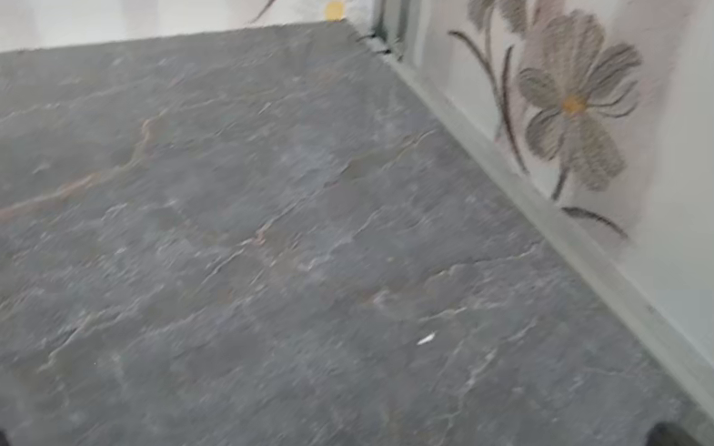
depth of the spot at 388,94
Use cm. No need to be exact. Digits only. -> 44
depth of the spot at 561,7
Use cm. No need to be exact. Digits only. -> 40
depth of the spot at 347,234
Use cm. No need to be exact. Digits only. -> 33
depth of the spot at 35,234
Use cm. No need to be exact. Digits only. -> 30
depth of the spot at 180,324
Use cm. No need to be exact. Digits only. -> 27
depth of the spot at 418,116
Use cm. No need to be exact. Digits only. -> 42
